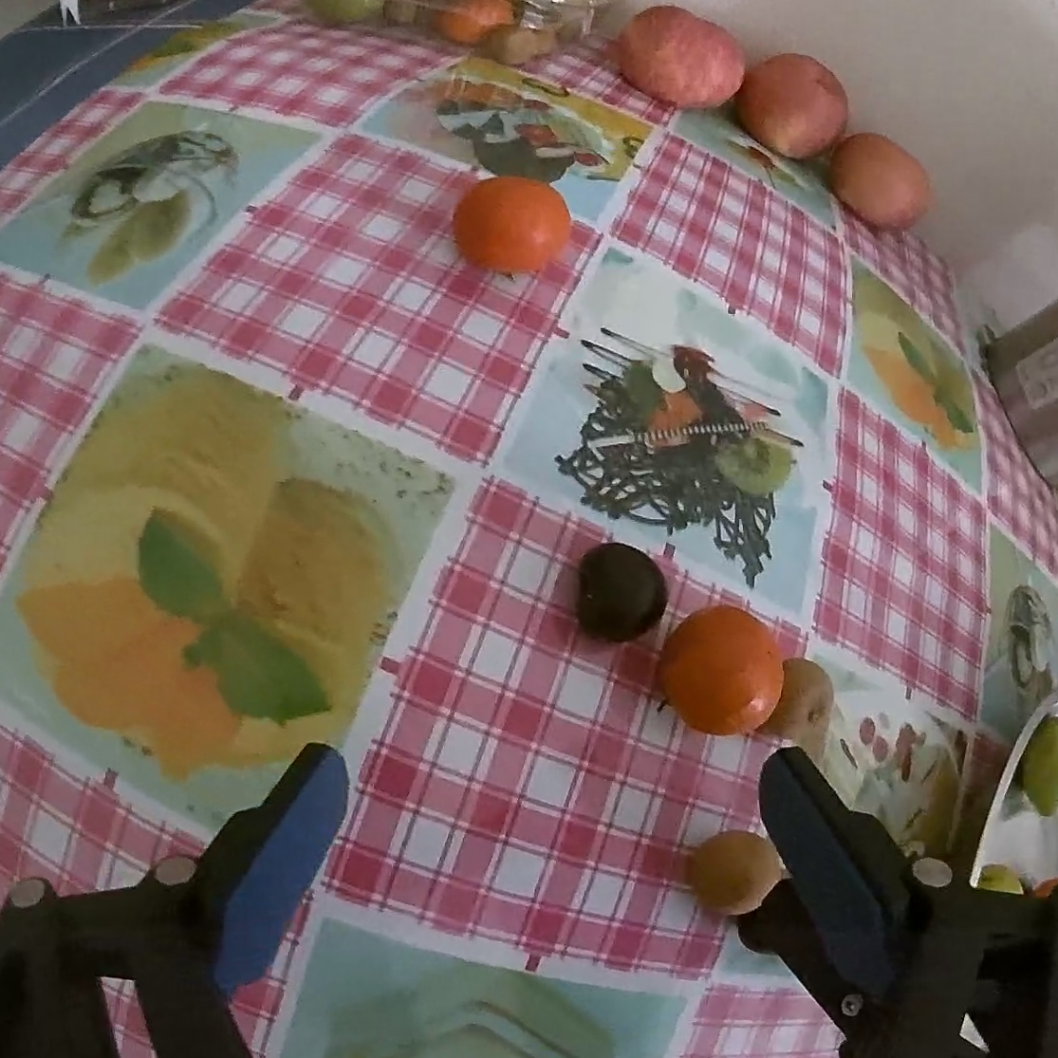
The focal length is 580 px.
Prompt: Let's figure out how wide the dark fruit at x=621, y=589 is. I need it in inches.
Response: 0.9

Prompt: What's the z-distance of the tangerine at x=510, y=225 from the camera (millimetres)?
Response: 155

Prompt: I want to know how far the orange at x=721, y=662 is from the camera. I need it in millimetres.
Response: 141

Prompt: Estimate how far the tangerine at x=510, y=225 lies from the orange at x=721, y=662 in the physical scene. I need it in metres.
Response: 0.142

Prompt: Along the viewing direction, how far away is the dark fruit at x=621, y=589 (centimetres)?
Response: 14.9

